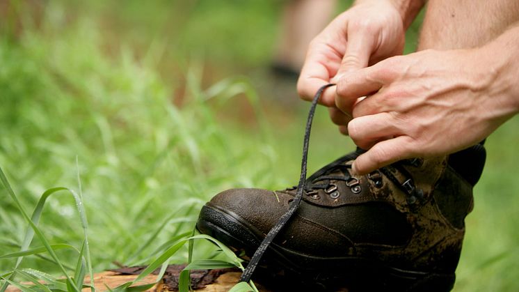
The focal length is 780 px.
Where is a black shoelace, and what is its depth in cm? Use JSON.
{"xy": [296, 198], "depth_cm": 86.0}
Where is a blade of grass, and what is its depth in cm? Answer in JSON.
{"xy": [209, 264], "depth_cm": 82.0}
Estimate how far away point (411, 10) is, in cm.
103.3
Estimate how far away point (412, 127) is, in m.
0.807
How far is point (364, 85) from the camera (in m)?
0.833
